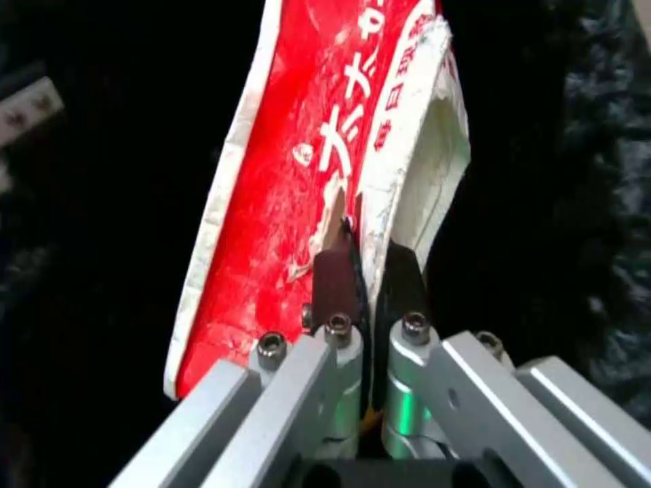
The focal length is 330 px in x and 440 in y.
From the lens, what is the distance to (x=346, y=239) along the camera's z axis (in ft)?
0.406
